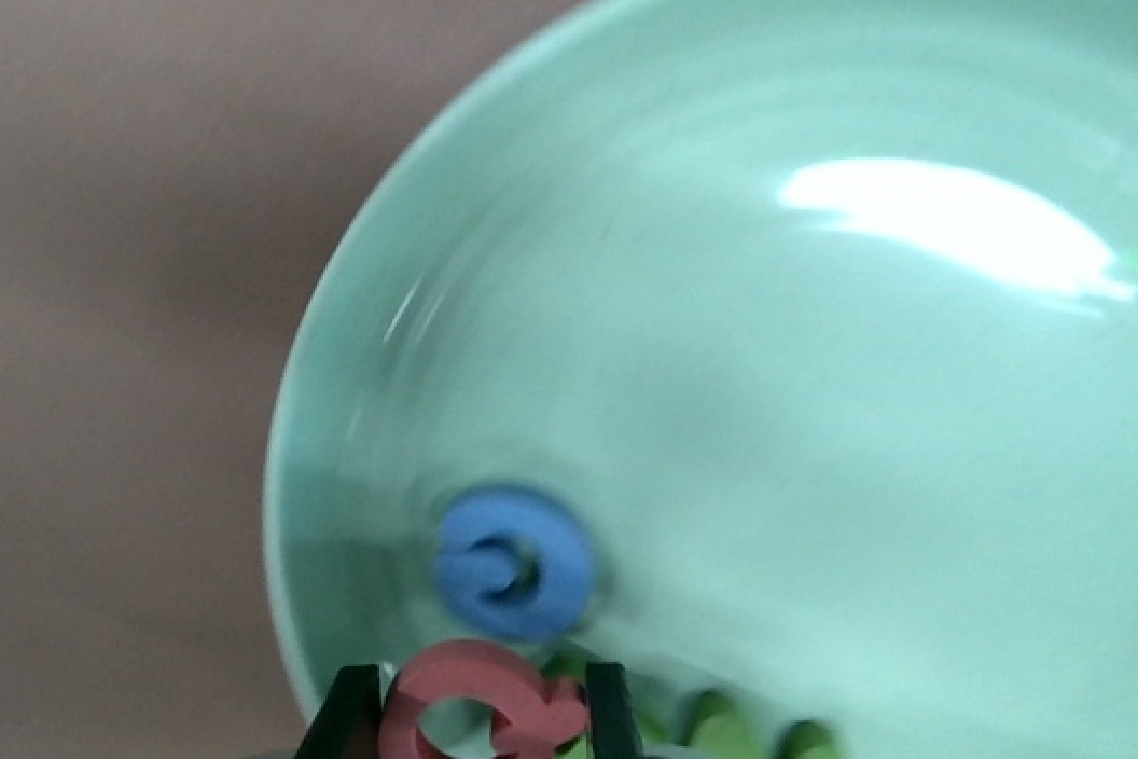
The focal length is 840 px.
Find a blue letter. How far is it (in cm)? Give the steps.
Pixel: (514, 563)
Endpoints: (437, 552), (595, 575)
Apparent size = √((595 − 437)² + (575 − 552)²) = 160 px
Physical size ≈ 3.1 cm
Depth = focal length × physical size / apparent size = 840 × 3.1 / 160 = 16.3 cm
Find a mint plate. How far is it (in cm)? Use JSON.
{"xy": [962, 445], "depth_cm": 15.8}
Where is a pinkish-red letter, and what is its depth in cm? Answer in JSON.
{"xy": [466, 732], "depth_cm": 16.0}
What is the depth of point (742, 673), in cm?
16.9
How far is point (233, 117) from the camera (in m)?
0.155
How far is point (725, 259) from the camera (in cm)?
15.3
